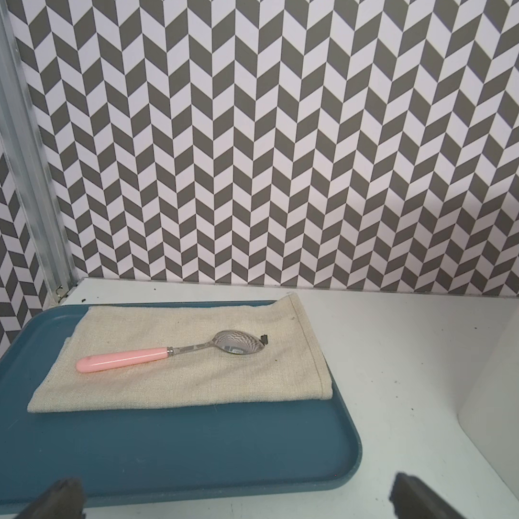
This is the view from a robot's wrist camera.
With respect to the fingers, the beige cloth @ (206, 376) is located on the left.
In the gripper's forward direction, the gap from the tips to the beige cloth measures 6.8 inches.
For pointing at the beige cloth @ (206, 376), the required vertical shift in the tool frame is down.
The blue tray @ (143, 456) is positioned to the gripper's left.
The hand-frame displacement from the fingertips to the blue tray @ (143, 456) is 2.3 inches left, 4.8 inches down and 4.2 inches forward.
